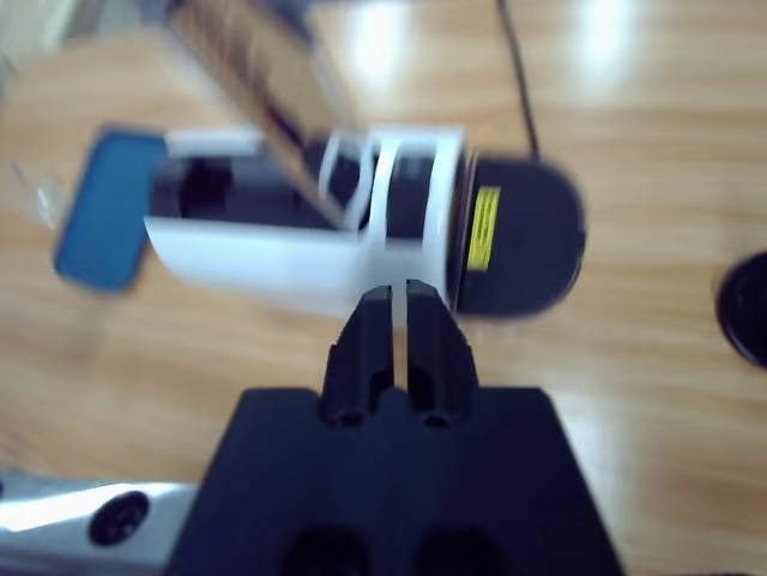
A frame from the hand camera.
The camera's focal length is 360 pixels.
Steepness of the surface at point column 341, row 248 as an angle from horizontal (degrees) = 31°
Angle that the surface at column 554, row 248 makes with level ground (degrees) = 3°
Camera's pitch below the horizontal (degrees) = 71°
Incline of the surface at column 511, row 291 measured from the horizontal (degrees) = 3°
